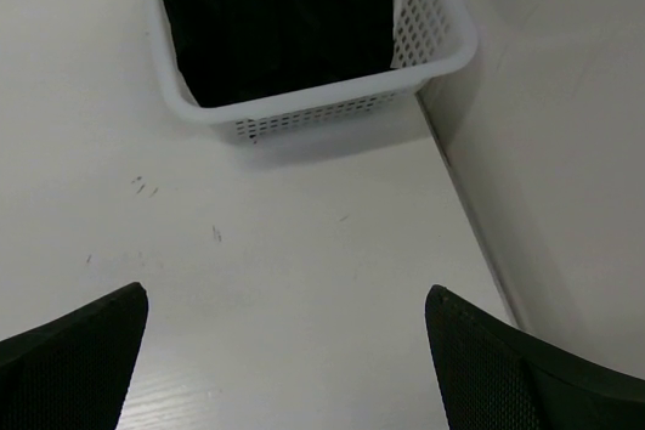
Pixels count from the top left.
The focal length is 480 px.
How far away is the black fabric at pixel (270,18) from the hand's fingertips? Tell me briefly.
Around 0.350 metres to the black fabric at pixel (270,18).
